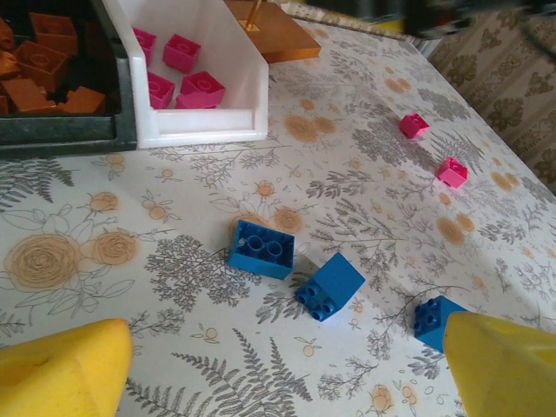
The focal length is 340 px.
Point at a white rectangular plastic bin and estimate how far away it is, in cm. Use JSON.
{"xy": [228, 56], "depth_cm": 33.9}
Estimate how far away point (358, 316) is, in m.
0.284
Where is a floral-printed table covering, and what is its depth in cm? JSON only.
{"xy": [115, 234], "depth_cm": 24.2}
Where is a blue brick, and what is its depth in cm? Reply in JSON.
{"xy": [336, 281], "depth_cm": 25.6}
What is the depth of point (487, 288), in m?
0.374
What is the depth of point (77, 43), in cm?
30.3
